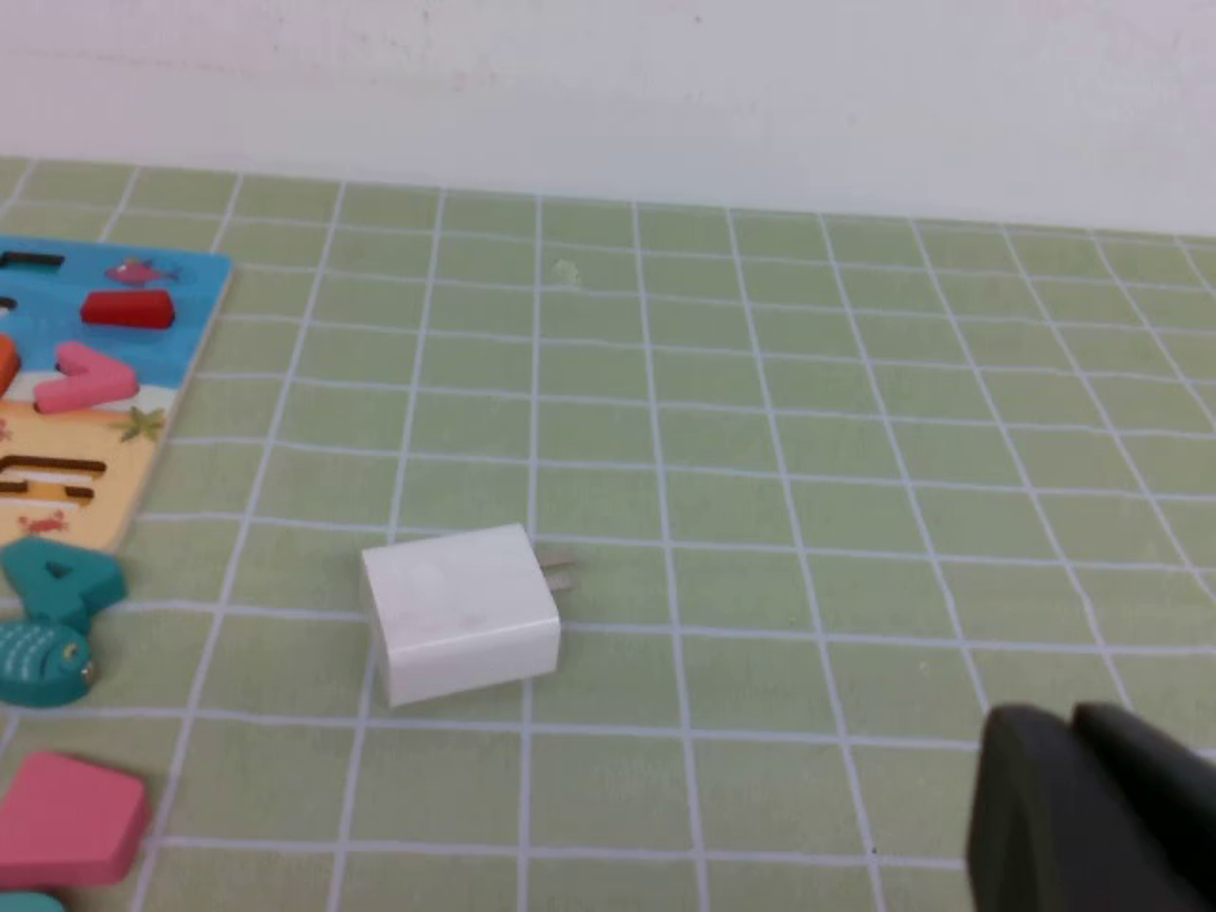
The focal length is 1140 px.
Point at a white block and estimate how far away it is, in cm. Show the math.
Location: (462, 608)
Opposite edges: (373, 629), (548, 592)
Size in pixels = sqrt((548 - 373)^2 + (629 - 592)^2) = 179 px
Actual size: about 4.5 cm
Depth = focal length * actual size / size in pixels = 1140 * 4.5 / 179 = 28.7 cm
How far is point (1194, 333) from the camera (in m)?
0.456
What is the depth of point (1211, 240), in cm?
50.9
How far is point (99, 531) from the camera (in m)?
0.322
